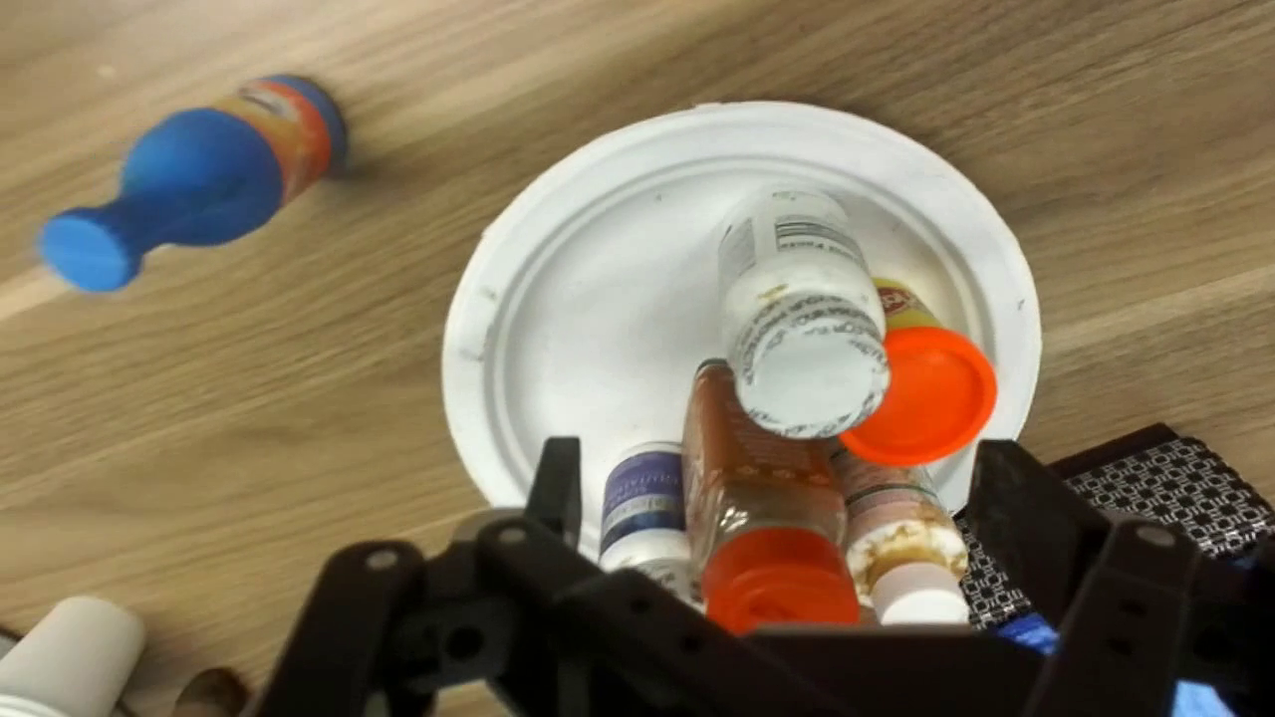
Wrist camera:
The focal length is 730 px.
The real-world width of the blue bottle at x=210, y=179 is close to 0.032 meters.
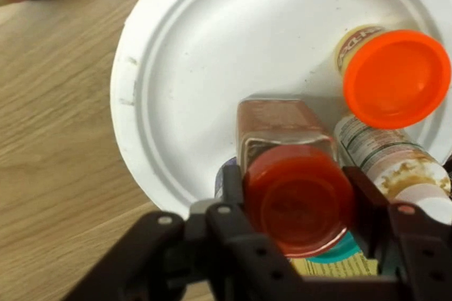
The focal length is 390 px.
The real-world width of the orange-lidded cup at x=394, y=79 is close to 0.053 meters.
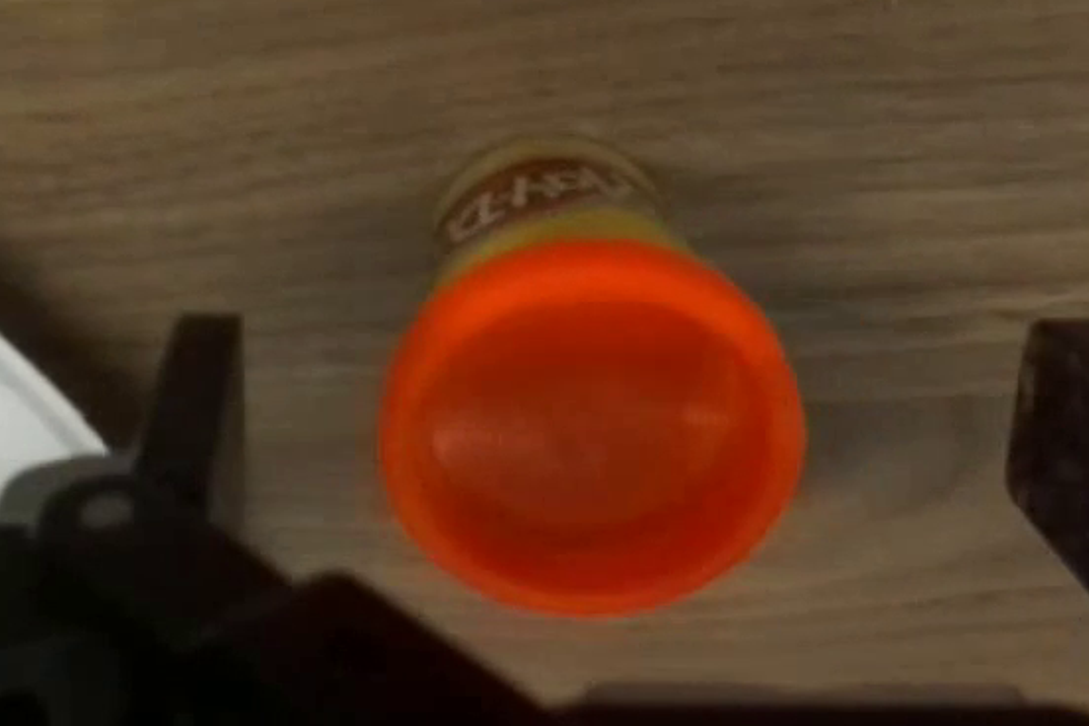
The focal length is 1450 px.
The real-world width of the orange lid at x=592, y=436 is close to 0.050 meters.
